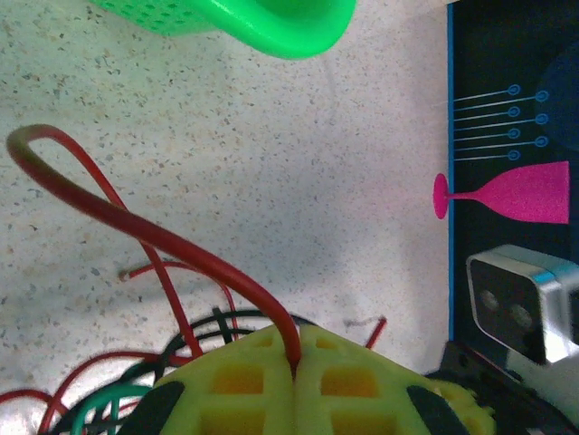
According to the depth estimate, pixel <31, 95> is 15.4 cm from the camera.
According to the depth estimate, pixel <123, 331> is 18.6 cm from the camera.
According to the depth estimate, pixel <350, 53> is 35.7 cm from the camera.
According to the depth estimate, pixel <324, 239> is 32.6 cm from the camera.
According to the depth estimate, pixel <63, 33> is 16.3 cm from the camera.
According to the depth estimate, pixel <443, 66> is 58.8 cm from the camera.
